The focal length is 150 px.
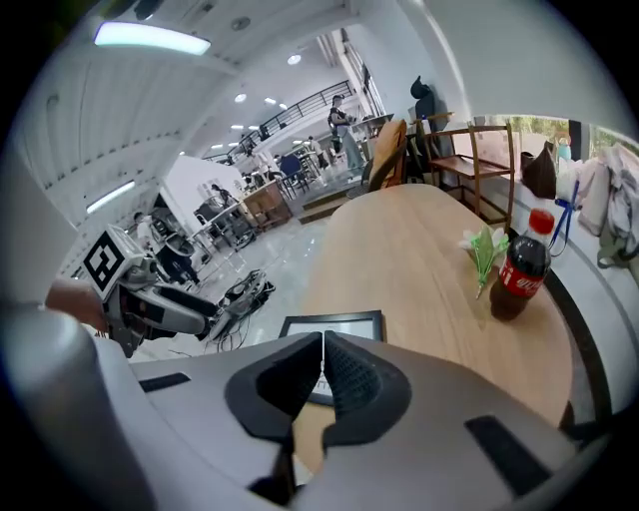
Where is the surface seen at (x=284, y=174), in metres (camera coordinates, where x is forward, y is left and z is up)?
(2.750, 0.782, 1.706)

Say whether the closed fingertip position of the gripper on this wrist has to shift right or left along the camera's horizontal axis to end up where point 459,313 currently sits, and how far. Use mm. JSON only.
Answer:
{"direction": "right", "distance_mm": 223}

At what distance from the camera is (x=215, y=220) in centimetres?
290.6

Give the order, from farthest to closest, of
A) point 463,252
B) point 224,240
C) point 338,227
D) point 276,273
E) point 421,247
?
1. point 224,240
2. point 276,273
3. point 338,227
4. point 421,247
5. point 463,252

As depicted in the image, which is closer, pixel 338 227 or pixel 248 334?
pixel 338 227

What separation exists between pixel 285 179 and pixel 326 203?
3.427 feet

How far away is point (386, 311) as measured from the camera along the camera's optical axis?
0.822 feet

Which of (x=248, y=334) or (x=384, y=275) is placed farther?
(x=248, y=334)

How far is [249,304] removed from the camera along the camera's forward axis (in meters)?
1.158

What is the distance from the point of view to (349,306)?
0.962 ft

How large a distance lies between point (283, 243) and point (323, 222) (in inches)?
24.77

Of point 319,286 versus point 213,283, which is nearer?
point 319,286

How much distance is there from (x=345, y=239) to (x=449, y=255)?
0.309 metres

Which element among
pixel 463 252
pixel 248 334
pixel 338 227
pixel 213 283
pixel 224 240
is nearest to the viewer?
pixel 463 252

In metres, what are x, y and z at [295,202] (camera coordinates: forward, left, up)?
(2.769, 0.537, 1.095)

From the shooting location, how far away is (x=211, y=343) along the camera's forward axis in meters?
1.095

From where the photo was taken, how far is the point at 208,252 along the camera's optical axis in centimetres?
343.0

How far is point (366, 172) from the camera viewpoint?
3.814 feet

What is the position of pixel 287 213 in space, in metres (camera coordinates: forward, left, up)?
(2.799, 0.693, 0.888)

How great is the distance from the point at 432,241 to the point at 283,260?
4.904 ft

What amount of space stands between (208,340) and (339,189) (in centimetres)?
255.5

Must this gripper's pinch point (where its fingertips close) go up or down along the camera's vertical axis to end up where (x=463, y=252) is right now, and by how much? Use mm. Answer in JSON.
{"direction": "up", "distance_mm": 69}

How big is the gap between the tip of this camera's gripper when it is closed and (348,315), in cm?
17.7

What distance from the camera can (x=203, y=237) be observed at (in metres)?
3.532

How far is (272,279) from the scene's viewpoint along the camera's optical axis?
143.0cm

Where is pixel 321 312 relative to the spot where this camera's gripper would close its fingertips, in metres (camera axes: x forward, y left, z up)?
(0.204, -0.005, -0.060)

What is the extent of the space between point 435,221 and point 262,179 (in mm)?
2882
